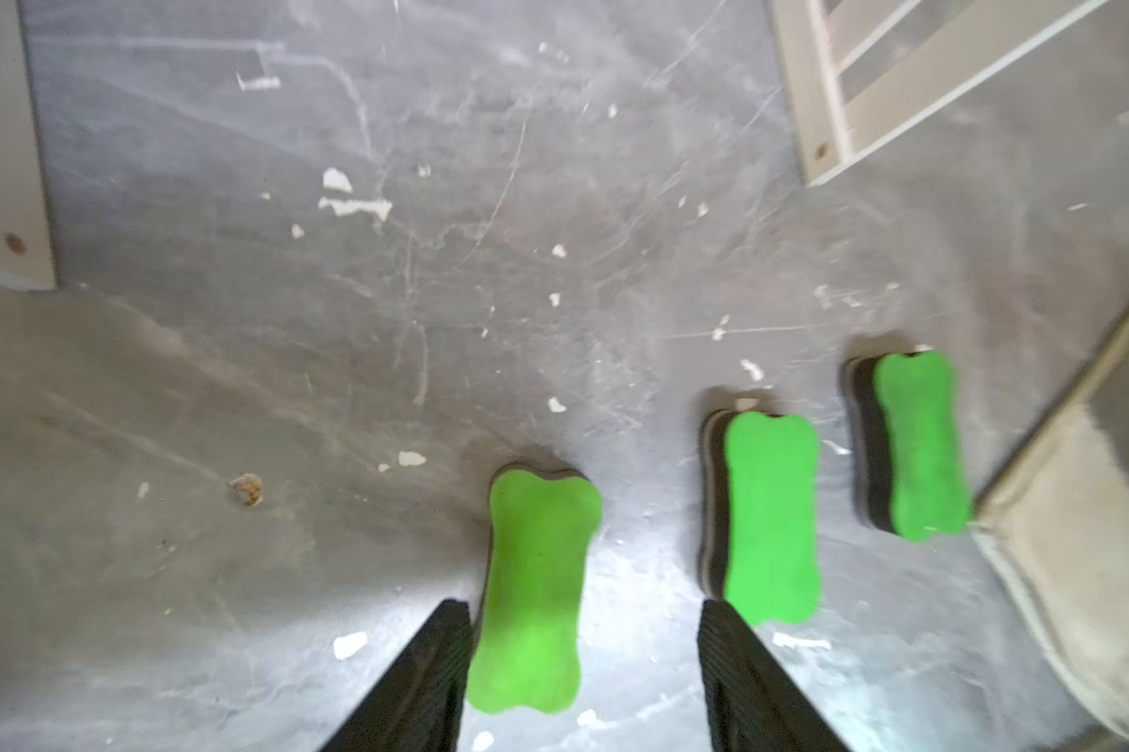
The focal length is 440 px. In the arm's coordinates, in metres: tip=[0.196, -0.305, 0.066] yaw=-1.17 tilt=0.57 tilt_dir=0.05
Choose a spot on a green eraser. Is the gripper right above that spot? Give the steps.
Green eraser: pixel (546, 508)
Going straight down, the gripper lands at: (546, 555)
Error right in the image: about 0.000 m
Error up in the image: about 0.014 m
Image right, in the arm's axes = (cos(yaw), sin(yaw)) = (cos(-1.17), sin(-1.17)) = (0.390, -0.921)
Image up, in the arm's axes = (-sin(yaw), cos(yaw)) = (0.921, 0.390)
Move = error right * image right + error up * image up = 0.000 * (0.390, -0.921) + 0.014 * (0.921, 0.390) = (0.013, 0.005) m
Goal = tip + move = (0.196, -0.305) + (0.013, 0.005) = (0.209, -0.300) m
Distance to move = sqrt(0.013^2 + 0.005^2) = 0.014 m
Lined up (within 0.02 m)? 0.014 < 0.02, so yes
